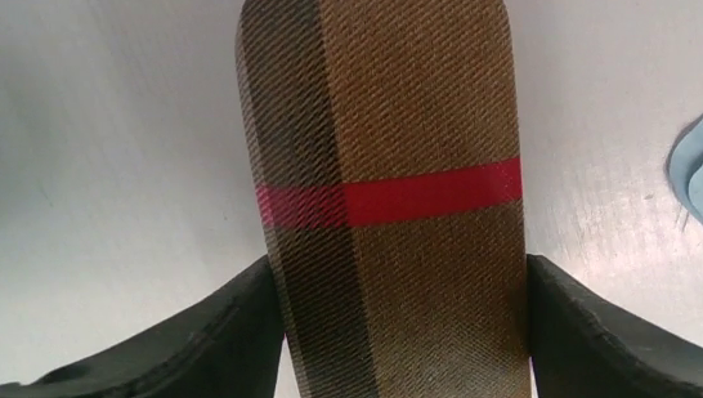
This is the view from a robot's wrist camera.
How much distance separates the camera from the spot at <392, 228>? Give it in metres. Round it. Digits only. 0.12
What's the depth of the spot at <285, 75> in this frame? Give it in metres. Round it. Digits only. 0.11
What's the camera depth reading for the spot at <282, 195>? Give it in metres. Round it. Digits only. 0.12
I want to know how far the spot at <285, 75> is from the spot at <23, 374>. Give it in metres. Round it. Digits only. 0.15
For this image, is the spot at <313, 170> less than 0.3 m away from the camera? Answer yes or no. Yes
